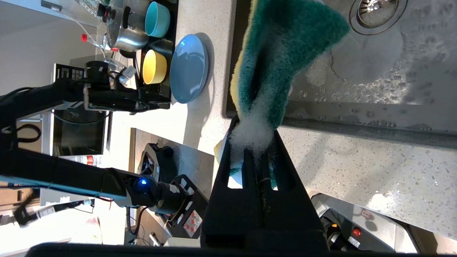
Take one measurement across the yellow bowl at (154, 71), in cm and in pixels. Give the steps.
Physical size: about 10.8 cm
Opposite edges: (154, 51), (154, 83)
Size in pixels = 83 - 51 = 32 px
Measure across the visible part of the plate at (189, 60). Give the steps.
Physical size: about 20.0 cm
Opposite edges: (185, 103), (193, 34)
Size in pixels = sqrt((193 - 185)^2 + (103 - 34)^2) = 69 px
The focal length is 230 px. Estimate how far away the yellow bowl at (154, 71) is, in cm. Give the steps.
Depth = focal length * physical size / size in pixels = 230 * 10.8 / 32 = 77.6 cm
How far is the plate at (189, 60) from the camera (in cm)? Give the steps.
Depth = focal length * physical size / size in pixels = 230 * 20.0 / 69 = 66.7 cm
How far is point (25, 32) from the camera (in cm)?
133.0
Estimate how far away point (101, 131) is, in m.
1.380
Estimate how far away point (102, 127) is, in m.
1.375
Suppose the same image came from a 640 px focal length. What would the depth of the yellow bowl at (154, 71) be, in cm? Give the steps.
Depth = focal length * physical size / size in pixels = 640 * 10.8 / 32 = 216.0 cm
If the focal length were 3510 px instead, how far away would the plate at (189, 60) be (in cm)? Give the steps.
Depth = focal length * physical size / size in pixels = 3510 * 20.0 / 69 = 1017.4 cm
